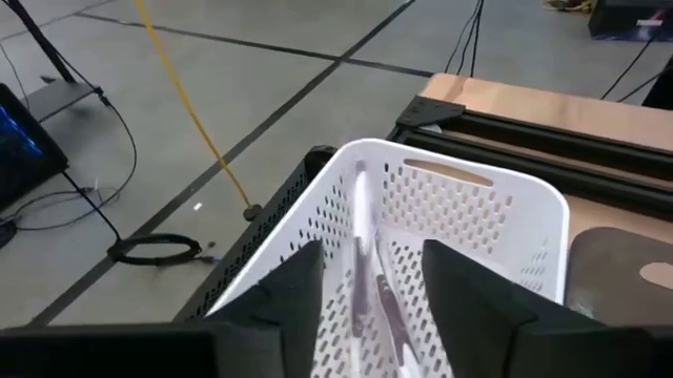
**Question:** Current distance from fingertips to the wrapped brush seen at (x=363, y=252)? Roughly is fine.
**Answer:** 135 millimetres

